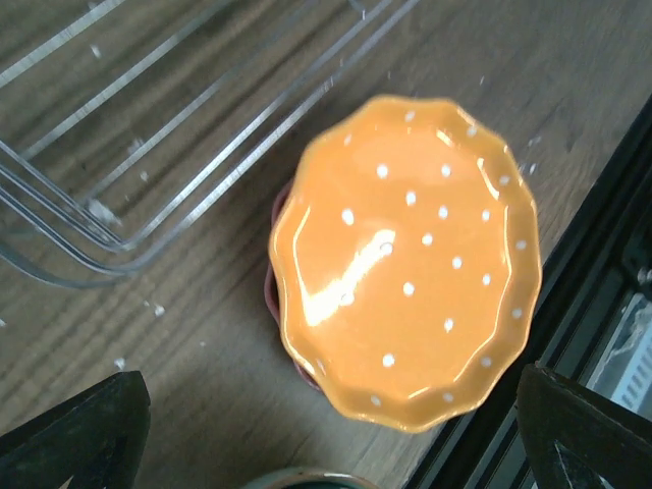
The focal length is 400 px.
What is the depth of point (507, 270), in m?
0.276
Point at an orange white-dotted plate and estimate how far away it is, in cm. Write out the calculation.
Pixel: (403, 243)
Edges: (367, 420), (444, 100)
Size in pixels = √((444 − 367)² + (420 − 100)²) = 329 px
Physical size ≈ 18.7 cm
Depth = focal length × physical size / size in pixels = 400 × 18.7 / 329 = 22.7 cm
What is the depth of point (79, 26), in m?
0.209
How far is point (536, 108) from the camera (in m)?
0.330
